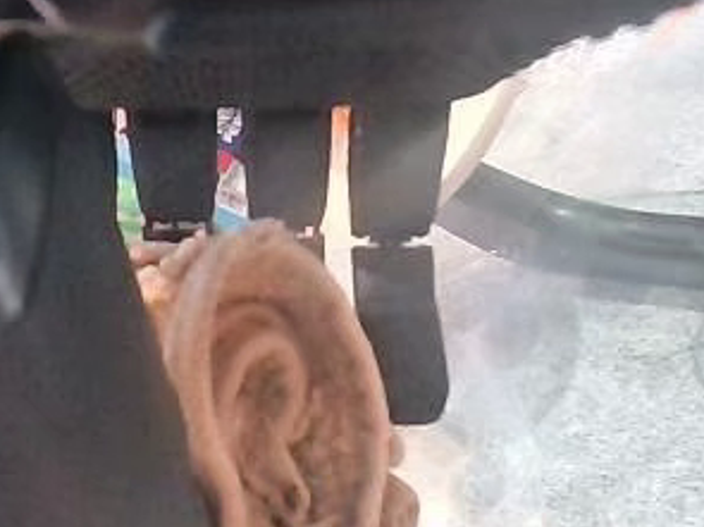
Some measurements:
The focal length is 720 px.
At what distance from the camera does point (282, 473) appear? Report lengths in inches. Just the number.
3.7
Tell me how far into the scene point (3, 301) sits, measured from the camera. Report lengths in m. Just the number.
0.053
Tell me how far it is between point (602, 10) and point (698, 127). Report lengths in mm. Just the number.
794
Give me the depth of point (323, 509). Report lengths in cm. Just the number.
9.5
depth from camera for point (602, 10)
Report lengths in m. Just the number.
0.060
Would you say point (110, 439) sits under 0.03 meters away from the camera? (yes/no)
no
